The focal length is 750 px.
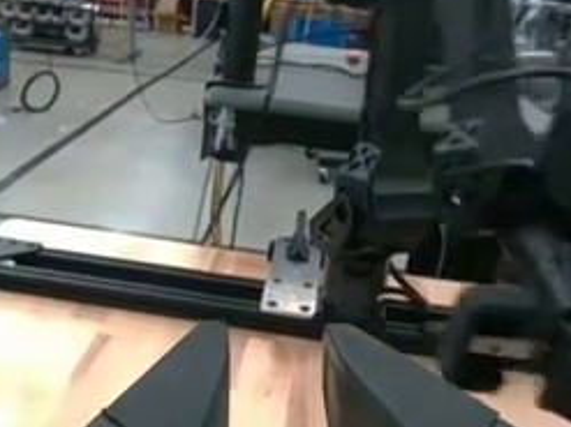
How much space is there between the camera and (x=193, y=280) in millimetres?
742

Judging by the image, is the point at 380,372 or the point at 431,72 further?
the point at 431,72

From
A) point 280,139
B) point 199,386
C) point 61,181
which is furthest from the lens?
point 61,181

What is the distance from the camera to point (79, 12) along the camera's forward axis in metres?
5.29

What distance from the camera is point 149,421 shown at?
0.07 meters

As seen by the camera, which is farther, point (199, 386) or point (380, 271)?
point (380, 271)

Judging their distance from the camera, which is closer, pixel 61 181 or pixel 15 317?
pixel 15 317

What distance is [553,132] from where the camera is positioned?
0.48 meters

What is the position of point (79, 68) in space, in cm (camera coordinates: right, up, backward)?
(-151.8, 106.9, -539.0)

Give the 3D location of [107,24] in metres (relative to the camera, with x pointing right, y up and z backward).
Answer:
(-1.333, 1.411, -5.486)

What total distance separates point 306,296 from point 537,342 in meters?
0.34

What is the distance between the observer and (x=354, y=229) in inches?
25.88

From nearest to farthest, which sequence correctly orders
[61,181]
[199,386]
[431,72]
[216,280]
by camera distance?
[199,386]
[431,72]
[216,280]
[61,181]

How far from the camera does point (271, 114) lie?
38.93 inches

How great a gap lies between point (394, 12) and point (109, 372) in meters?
0.37

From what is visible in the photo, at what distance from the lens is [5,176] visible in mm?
3403

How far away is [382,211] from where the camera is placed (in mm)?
630

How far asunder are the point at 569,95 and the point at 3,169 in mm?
3400

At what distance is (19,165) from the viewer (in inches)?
141.66

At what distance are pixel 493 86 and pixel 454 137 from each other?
0.139ft

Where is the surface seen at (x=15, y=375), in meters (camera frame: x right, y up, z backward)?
(-0.214, -0.128, -0.570)

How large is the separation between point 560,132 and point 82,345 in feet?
1.34

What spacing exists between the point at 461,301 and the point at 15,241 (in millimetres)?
520
